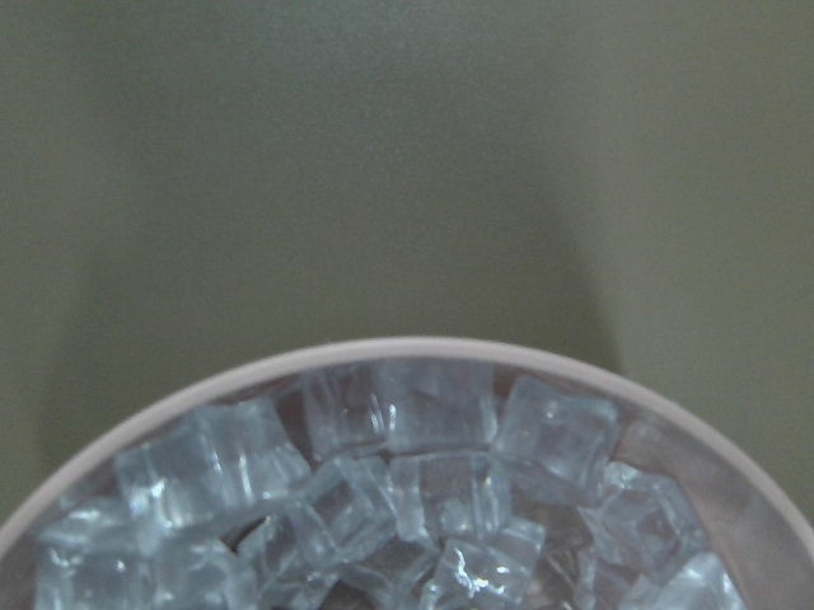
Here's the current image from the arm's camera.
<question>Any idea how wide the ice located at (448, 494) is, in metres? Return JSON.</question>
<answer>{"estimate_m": 0.033}</answer>
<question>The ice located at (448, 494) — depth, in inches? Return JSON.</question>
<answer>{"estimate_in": 6.5}</answer>
